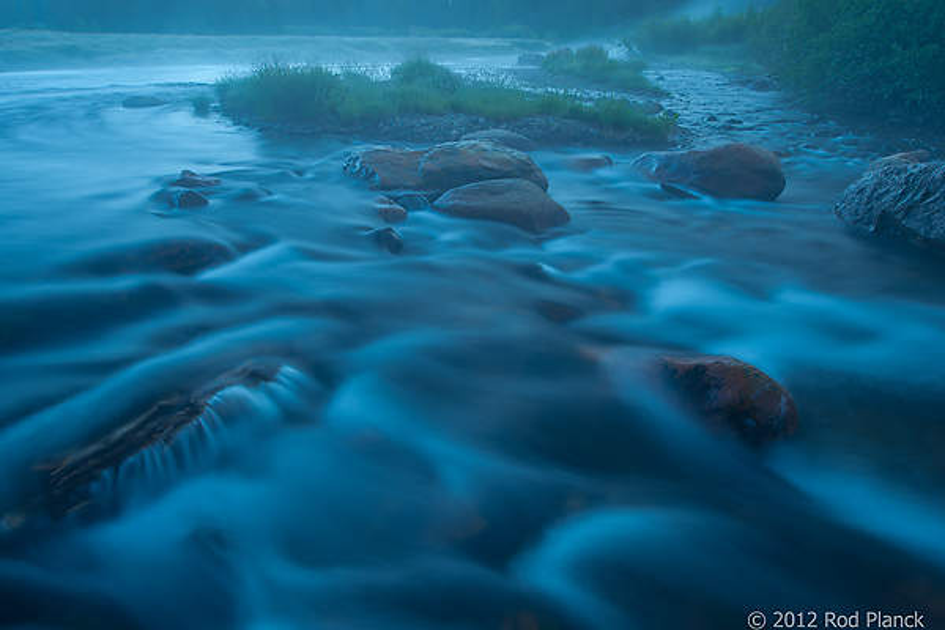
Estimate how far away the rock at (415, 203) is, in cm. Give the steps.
Edge pixels: (398, 203), (429, 200)
Physical span ≈ 34.9 cm
Span in pixels = √((429 − 398)² + (203 − 200)²) = 31 px
Focal length ≈ 560 px
Distance = focal length × physical span / span in pixels = 560 × 34.9 / 31 = 630.5 cm
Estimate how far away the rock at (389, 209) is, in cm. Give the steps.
Edge pixels: (377, 198), (405, 219)
Physical span ≈ 37.4 cm
Span in pixels = √((405 − 377)² + (219 − 198)²) = 35 px
Distance = focal length × physical span / span in pixels = 560 × 37.4 / 35 = 598.4 cm
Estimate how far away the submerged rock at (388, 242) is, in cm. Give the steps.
Edge pixels: (374, 230), (401, 251)
Physical span ≈ 32.5 cm
Span in pixels = √((401 − 374)² + (251 − 230)²) = 34 px
Distance = focal length × physical span / span in pixels = 560 × 32.5 / 34 = 535.3 cm
